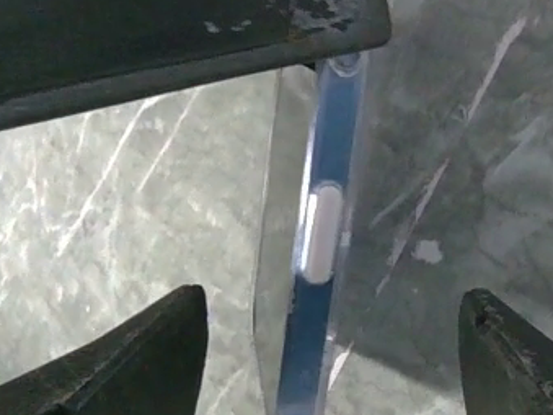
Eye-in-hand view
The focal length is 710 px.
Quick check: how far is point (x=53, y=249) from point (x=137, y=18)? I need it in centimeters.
29.5
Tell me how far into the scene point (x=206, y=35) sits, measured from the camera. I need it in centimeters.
11.3
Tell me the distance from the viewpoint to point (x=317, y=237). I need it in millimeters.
135
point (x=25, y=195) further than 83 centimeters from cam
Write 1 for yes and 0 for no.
0
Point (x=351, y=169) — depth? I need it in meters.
0.133
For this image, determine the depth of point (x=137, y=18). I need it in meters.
0.110
